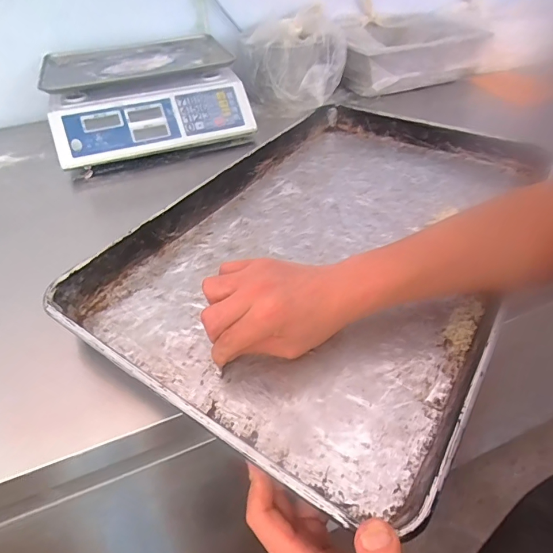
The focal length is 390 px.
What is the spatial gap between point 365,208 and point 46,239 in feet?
1.550

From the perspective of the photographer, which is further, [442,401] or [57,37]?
[57,37]

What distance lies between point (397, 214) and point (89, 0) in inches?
32.67

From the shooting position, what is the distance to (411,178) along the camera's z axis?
62.0cm

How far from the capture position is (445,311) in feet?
1.383

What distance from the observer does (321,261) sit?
0.485 meters

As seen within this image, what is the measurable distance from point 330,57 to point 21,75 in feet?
2.253

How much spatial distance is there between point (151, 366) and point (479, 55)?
1.037m

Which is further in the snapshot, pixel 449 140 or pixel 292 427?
pixel 449 140

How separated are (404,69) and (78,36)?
2.426 ft

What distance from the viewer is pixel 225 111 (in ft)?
2.372

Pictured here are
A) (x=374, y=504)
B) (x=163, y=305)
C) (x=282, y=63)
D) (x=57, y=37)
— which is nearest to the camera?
(x=374, y=504)

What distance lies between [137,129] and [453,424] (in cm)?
66.3

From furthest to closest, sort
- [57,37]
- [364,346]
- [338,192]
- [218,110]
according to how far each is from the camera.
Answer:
[57,37]
[218,110]
[338,192]
[364,346]

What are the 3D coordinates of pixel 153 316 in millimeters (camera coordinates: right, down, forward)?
(-132, 43, 436)

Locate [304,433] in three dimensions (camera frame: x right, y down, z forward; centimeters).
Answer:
(2.5, 13.4, 33.7)

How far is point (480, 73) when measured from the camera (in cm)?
97.8

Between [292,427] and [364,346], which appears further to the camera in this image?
[364,346]

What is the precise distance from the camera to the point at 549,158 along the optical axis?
0.601 m

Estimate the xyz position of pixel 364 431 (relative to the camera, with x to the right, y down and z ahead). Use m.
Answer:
(0.075, 0.132, 0.331)

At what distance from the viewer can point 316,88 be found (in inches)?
33.08

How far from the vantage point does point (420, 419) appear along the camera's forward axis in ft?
1.097

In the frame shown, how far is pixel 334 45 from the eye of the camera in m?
0.793
